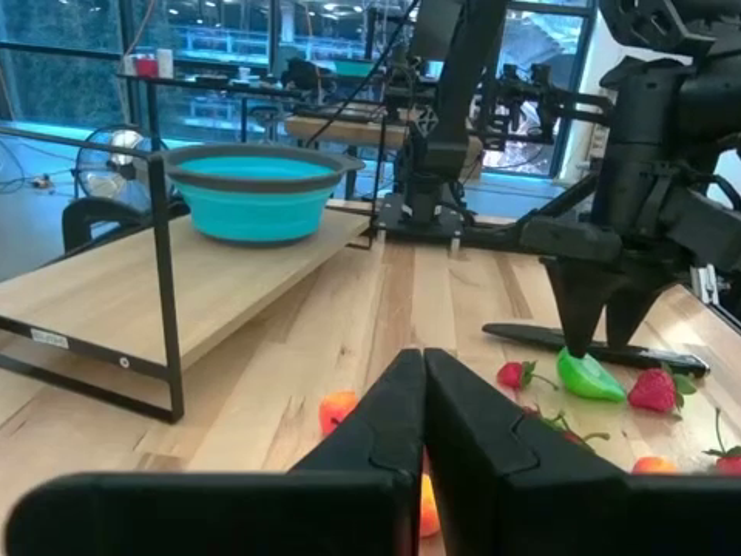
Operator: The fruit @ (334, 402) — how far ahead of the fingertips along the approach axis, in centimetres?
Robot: 19.8 centimetres or so.
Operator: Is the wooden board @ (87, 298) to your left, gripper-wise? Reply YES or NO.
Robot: YES
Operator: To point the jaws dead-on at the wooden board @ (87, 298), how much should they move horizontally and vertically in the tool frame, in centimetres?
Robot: Move the gripper 25.1 centimetres left and 9.4 centimetres down.
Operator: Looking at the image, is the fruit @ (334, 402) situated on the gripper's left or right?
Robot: I'd say left.
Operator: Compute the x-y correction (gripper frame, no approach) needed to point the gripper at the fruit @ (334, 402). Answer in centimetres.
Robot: Aligning the claw with the fruit @ (334, 402) in gripper coordinates takes 4.5 centimetres left and 13.8 centimetres down.
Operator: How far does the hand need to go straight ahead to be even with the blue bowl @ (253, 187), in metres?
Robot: About 0.385 metres, forward only.
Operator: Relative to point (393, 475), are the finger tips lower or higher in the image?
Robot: In the image, the finger tips appear higher than point (393, 475).
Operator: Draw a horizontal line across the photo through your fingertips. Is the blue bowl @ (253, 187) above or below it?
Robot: In the photo, the blue bowl @ (253, 187) is above the fingertips.
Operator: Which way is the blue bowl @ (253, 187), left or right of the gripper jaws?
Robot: Left, as far as I can tell.
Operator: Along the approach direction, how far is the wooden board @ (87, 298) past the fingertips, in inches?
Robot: 10.9 inches more.
